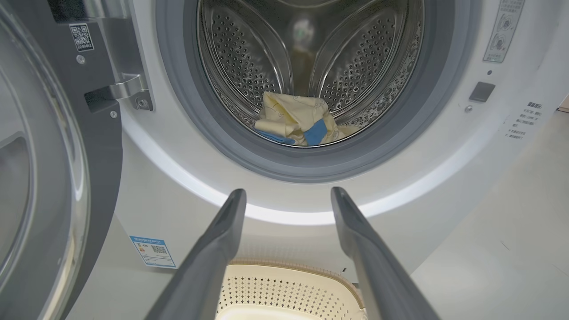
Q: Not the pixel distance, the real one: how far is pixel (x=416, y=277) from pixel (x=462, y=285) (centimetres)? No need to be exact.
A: Estimated: 11 centimetres.
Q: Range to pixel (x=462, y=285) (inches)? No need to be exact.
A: It's 20 inches away.
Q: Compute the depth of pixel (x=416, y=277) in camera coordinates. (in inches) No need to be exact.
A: That's 20 inches.
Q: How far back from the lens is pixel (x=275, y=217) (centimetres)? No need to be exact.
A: 33 centimetres or so.
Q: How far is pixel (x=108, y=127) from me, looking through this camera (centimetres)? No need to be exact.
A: 19 centimetres from the camera.
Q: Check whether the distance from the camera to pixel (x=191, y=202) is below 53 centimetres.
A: Yes.
